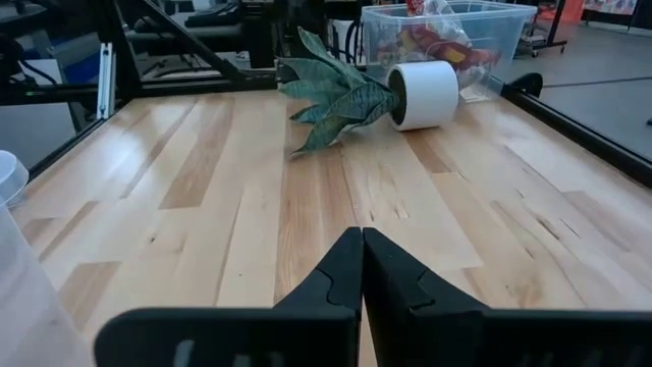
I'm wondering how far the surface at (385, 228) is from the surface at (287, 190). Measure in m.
Approx. 0.127 meters
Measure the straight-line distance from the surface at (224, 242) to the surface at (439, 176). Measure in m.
Approx. 0.256 meters
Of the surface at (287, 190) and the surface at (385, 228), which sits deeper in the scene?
The surface at (287, 190)
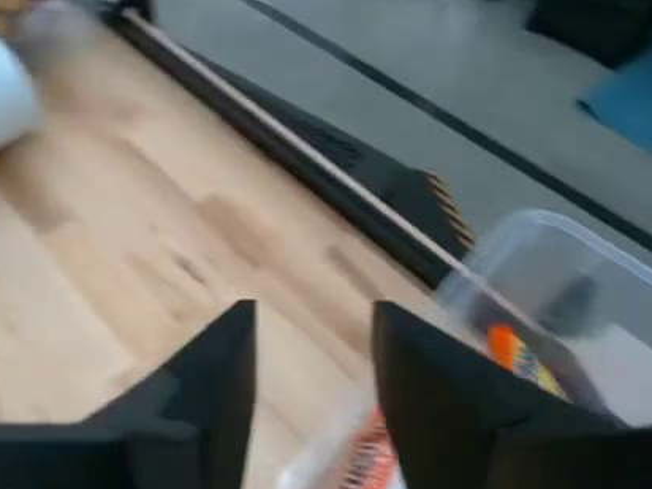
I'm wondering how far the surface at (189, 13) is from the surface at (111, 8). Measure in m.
Approx. 1.835 meters
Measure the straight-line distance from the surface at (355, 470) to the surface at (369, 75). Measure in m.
Approx. 2.052 meters
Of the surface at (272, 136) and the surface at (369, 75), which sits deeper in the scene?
The surface at (369, 75)
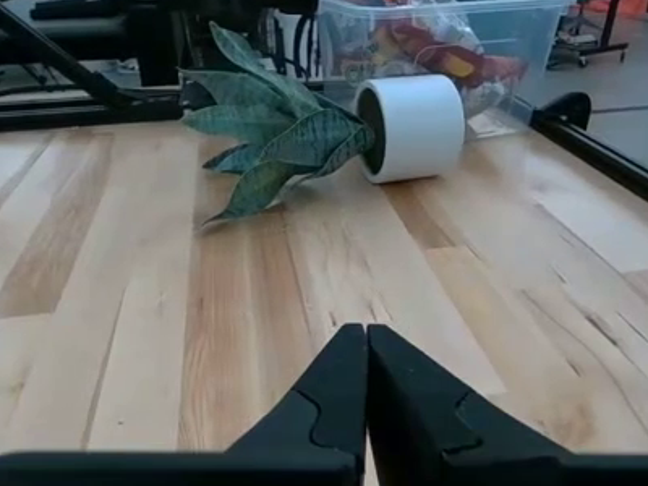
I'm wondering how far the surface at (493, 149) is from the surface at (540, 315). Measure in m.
Approx. 0.294 meters
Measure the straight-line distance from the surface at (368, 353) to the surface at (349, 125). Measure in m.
Approx. 0.432 meters
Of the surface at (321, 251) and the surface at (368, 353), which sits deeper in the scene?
The surface at (321, 251)
